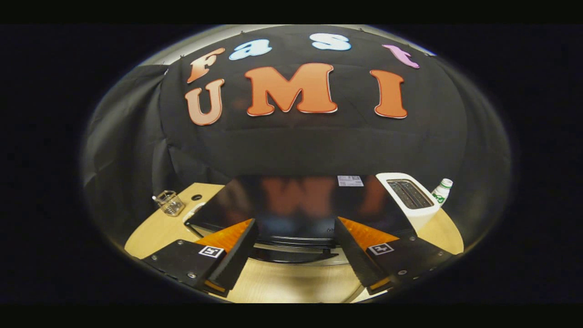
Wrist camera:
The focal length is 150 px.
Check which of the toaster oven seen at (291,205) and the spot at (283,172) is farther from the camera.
The spot at (283,172).
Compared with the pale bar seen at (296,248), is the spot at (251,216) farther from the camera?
Yes.
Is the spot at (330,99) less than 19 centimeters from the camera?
No.
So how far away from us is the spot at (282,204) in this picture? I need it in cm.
~24.8 centimeters.
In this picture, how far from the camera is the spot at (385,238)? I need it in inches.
~3.7 inches.
